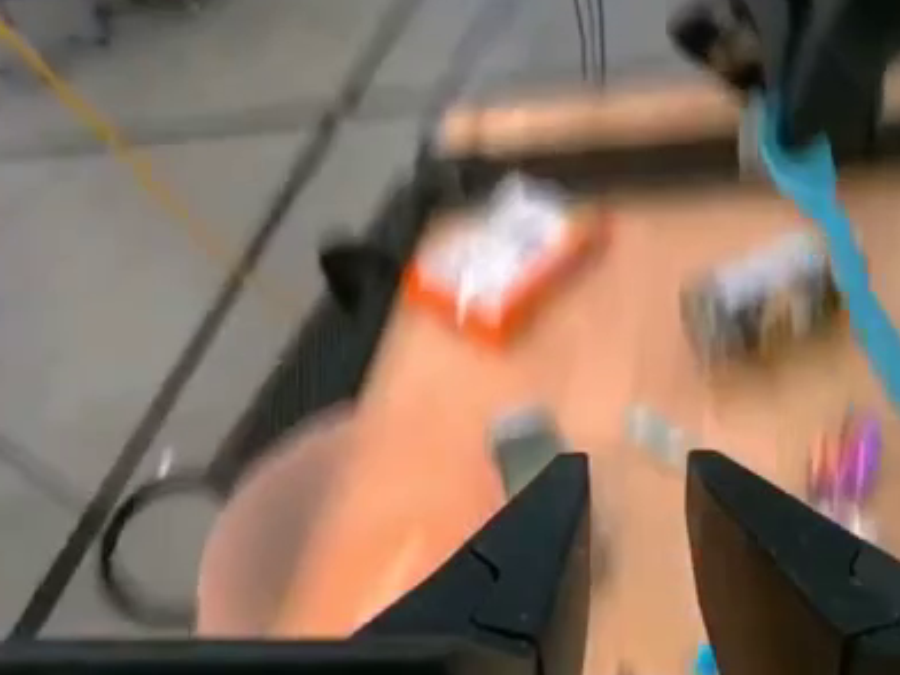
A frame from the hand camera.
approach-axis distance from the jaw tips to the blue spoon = 0.166 m
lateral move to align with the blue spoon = right: 0.073 m
